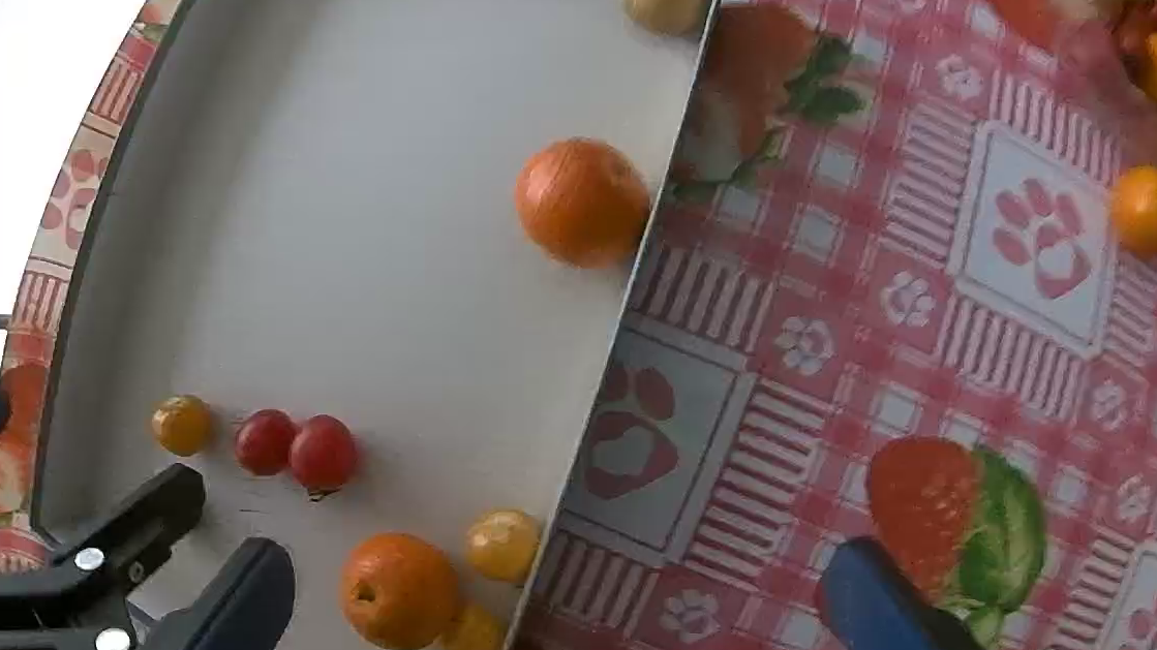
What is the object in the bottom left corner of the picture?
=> It is part of a dark robotic gripper.
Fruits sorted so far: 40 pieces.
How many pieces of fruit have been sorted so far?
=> A total of 40 pieces of fruit have been sorted so far.
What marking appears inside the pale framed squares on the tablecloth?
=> A paw print is shown inside the pale framed squares.
Quick check: the big orange at (581,199) wider than 19 mm?
=> Yes
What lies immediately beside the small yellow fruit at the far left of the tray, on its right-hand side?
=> Two small round red fruits lie next to it.
